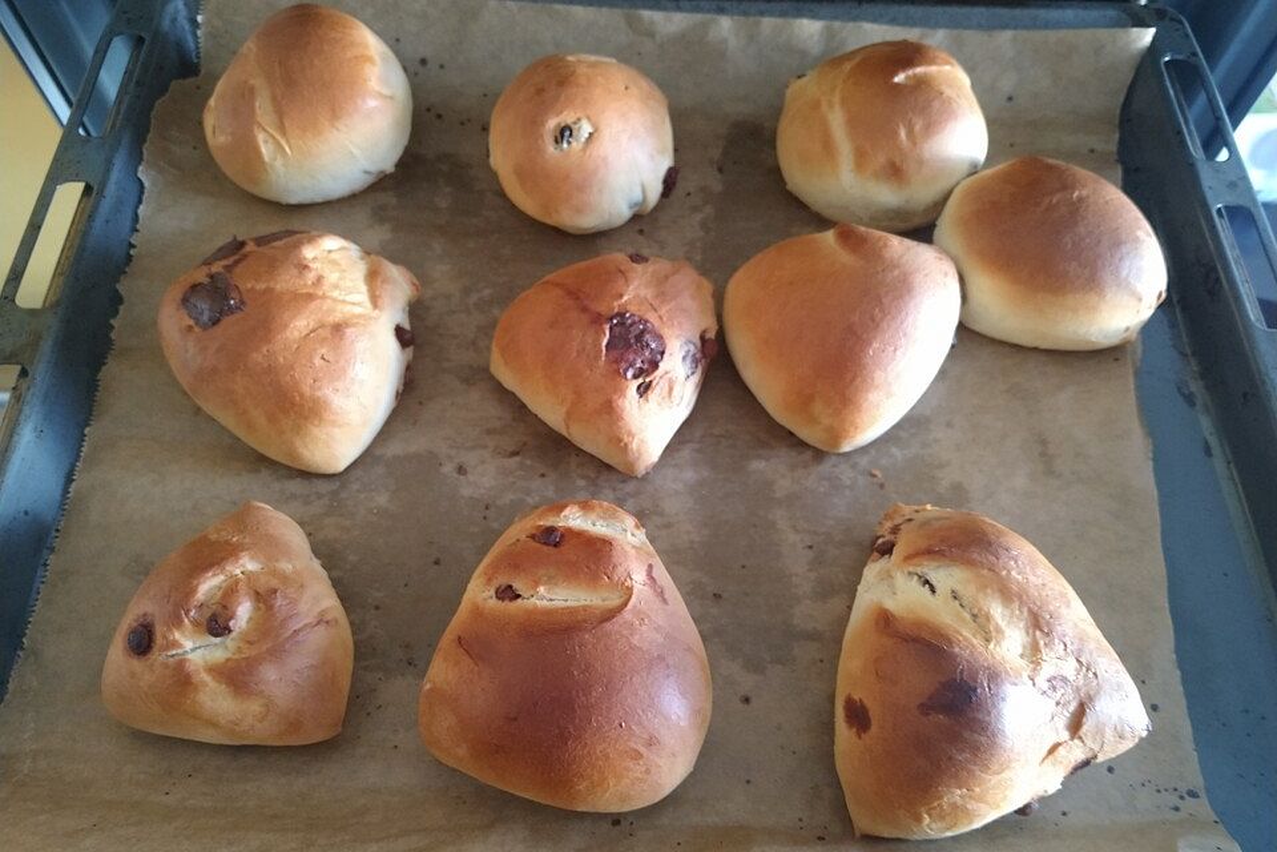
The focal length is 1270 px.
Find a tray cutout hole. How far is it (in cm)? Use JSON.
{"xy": [53, 246], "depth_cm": 61.3}
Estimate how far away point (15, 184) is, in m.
0.612
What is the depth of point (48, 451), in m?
0.448
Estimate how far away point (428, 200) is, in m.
0.519
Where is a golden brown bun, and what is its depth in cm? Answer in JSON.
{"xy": [967, 679], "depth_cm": 38.4}
